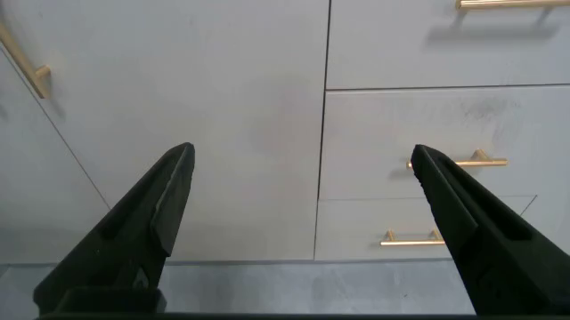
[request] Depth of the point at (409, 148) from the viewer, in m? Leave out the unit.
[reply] 0.510
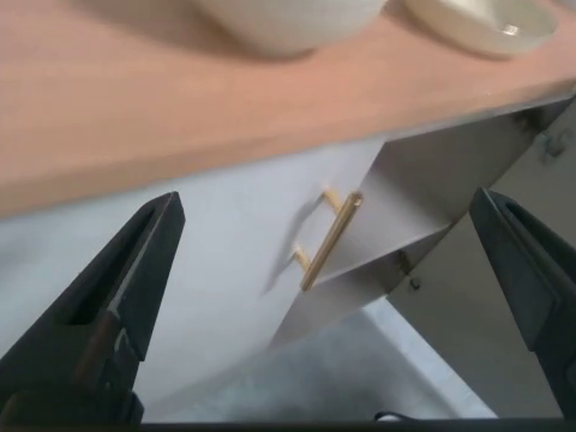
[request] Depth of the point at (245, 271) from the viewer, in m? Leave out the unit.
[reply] 0.414
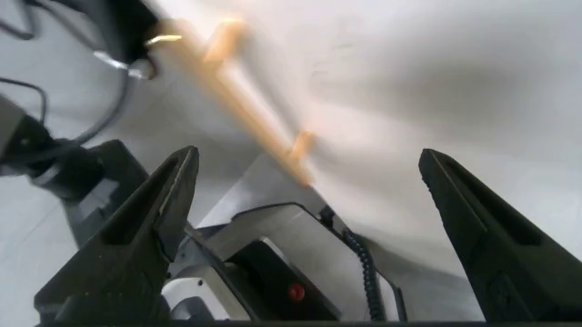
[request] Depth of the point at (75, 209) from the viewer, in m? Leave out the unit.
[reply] 0.464
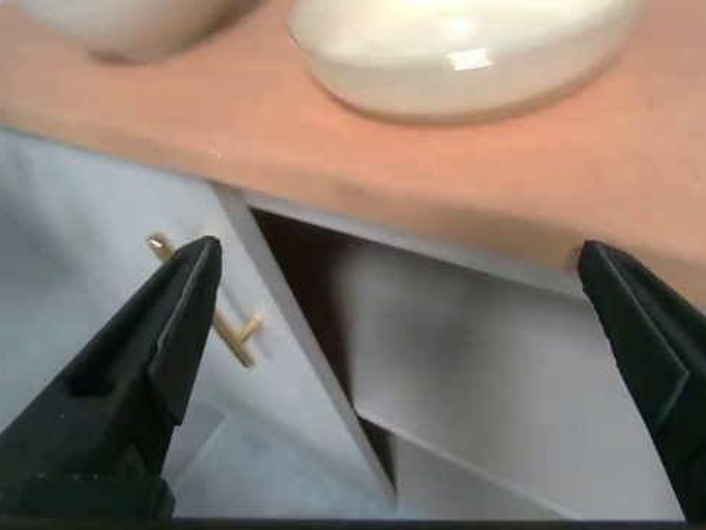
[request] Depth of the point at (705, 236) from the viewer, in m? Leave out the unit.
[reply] 0.160
